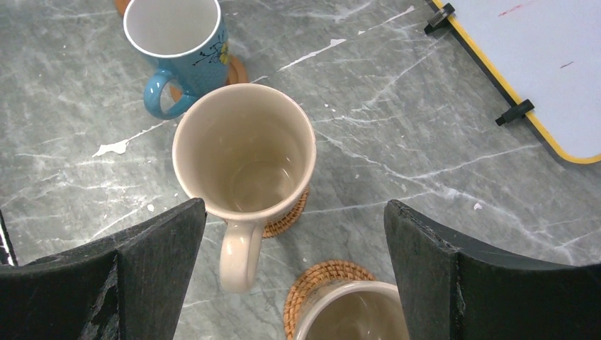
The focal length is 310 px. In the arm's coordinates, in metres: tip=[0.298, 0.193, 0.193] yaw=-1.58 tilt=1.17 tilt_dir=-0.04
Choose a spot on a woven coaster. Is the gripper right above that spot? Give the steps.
Woven coaster: pixel (281, 226)
Going straight down, the gripper lands at: (291, 237)
Offset right in the image ≈ -0.011 m
Offset up in the image ≈ 0.011 m
Image right, in the arm's axes = (cos(yaw), sin(yaw)) = (cos(-1.58), sin(-1.58)) = (-0.009, -1.000)
Image up, in the arm's axes = (-sin(yaw), cos(yaw)) = (1.000, -0.009)
Move = offset right * image right + offset up * image up = -0.011 * (-0.009, -1.000) + 0.011 * (1.000, -0.009) = (0.011, 0.011) m
Target = tip + move = (0.298, 0.193) + (0.011, 0.011) = (0.309, 0.204) m
Distance to move = sqrt(0.011^2 + 0.011^2) = 0.016 m
Lined up (within 0.02 m)? 0.016 < 0.02, so yes
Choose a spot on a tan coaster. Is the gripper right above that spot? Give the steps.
Tan coaster: pixel (237, 76)
Going straight down, the gripper lands at: (291, 237)
Offset right in the image ≈ -0.068 m
Offset up in the image ≈ 0.187 m
Image right, in the arm's axes = (cos(yaw), sin(yaw)) = (cos(-1.58), sin(-1.58)) = (-0.009, -1.000)
Image up, in the arm's axes = (-sin(yaw), cos(yaw)) = (1.000, -0.009)
Move = offset right * image right + offset up * image up = -0.068 * (-0.009, -1.000) + 0.187 * (1.000, -0.009) = (0.188, 0.066) m
Target = tip + move = (0.298, 0.193) + (0.188, 0.066) = (0.486, 0.259) m
Distance to move = sqrt(0.188^2 + 0.066^2) = 0.199 m
Lined up (within 0.02 m)? 0.199 >= 0.02, so no
